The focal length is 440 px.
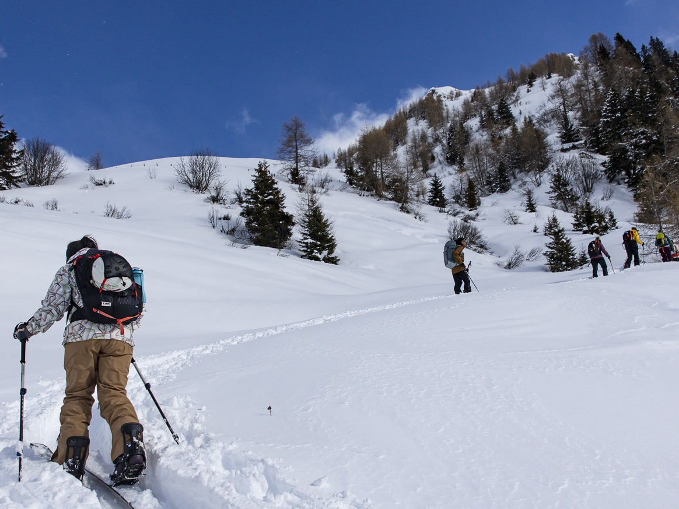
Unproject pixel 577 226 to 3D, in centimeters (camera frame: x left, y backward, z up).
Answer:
(-1753, -3183, 205)

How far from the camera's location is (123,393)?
3072 mm

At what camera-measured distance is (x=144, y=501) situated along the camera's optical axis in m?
2.60

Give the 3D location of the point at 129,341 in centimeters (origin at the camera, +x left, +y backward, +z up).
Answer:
(155, -326, -65)

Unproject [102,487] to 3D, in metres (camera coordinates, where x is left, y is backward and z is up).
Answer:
(1.48, -2.71, -1.46)

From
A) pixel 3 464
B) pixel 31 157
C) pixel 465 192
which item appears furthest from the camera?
pixel 465 192

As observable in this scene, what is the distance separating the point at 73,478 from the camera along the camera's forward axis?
102 inches

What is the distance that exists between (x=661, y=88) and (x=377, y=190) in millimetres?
32811

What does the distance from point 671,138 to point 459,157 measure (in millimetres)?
25736

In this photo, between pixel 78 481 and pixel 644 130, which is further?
pixel 644 130

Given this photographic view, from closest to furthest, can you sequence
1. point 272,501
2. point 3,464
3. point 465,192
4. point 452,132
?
point 272,501, point 3,464, point 465,192, point 452,132

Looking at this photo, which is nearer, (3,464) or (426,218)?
(3,464)

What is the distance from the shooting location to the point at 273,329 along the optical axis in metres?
7.87

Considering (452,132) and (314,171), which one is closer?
(314,171)

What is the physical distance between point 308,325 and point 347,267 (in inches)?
627

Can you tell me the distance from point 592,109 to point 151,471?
6385 centimetres

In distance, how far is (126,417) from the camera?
291 cm

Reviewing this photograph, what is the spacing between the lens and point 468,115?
7516 centimetres

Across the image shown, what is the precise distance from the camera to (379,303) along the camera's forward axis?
10.8 metres

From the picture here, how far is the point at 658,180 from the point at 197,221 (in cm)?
2833

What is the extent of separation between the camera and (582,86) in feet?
198

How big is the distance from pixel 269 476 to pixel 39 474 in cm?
140

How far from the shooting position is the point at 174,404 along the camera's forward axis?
12.4 feet
